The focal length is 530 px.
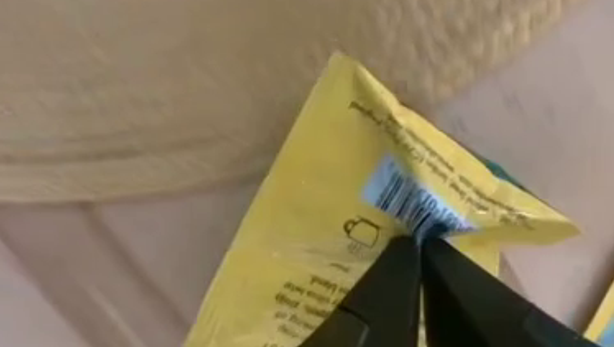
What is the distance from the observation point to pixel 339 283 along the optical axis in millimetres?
115

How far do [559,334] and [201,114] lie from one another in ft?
0.287

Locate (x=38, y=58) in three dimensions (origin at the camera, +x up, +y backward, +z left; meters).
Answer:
(0.025, -0.124, 0.057)

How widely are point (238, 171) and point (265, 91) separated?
1.9 cm

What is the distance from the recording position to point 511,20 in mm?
111

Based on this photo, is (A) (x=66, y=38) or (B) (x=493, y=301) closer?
(B) (x=493, y=301)

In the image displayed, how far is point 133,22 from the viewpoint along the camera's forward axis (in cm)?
12.0

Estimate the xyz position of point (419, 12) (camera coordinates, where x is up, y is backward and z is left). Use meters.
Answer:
(0.035, -0.113, -0.024)

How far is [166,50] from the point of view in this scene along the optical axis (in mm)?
121

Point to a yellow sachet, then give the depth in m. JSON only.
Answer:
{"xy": [350, 262], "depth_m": 0.114}

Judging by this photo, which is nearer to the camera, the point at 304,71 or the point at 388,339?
the point at 388,339

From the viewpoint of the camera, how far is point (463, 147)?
0.390ft

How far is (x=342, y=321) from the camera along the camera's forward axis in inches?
2.77

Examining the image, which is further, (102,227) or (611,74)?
(102,227)

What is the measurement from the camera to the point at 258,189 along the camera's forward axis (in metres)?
0.126

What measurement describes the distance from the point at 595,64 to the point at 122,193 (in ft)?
0.364

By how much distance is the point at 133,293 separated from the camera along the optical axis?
0.443 feet

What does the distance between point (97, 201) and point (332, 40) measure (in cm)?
6.5
